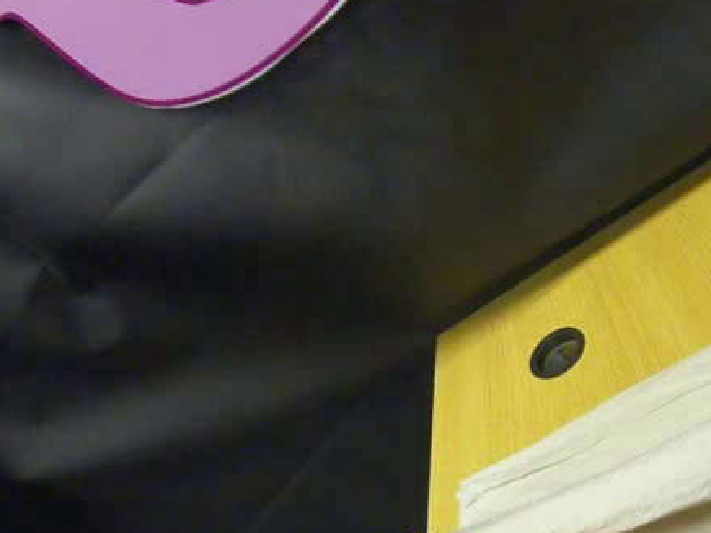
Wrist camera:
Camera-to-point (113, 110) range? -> 426 mm
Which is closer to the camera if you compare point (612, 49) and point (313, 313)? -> point (612, 49)
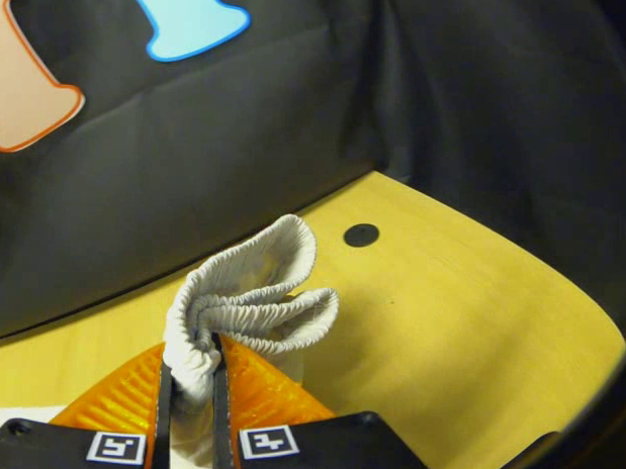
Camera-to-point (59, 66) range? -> 290 mm
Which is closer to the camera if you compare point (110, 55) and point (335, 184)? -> point (110, 55)
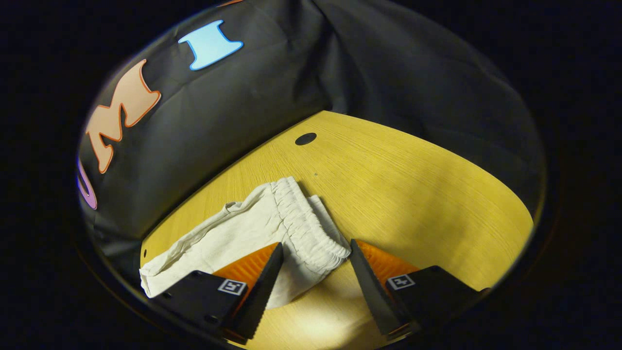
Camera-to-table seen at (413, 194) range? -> 142 mm
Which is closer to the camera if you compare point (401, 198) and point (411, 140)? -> point (401, 198)
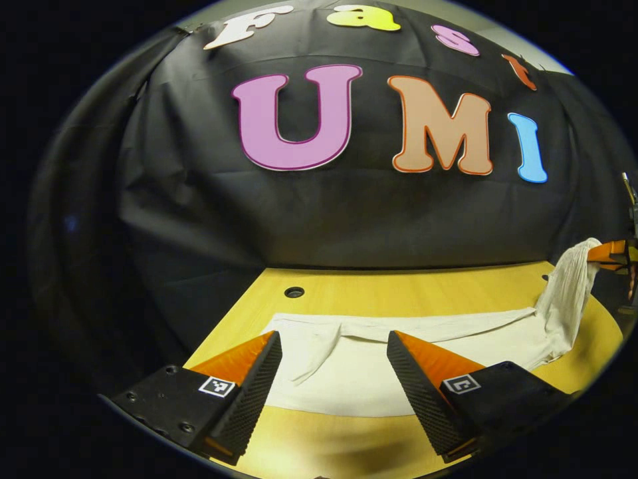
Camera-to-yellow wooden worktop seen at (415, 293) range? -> 509 mm
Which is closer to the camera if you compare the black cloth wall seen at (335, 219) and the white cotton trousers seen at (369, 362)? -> the white cotton trousers
